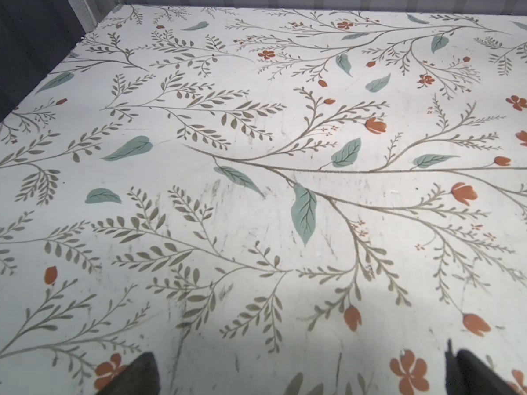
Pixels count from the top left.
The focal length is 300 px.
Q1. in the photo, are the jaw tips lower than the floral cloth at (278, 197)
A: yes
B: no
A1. A

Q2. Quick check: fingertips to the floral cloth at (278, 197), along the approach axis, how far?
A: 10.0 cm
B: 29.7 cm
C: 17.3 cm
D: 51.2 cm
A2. A

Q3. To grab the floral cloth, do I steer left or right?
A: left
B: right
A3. A

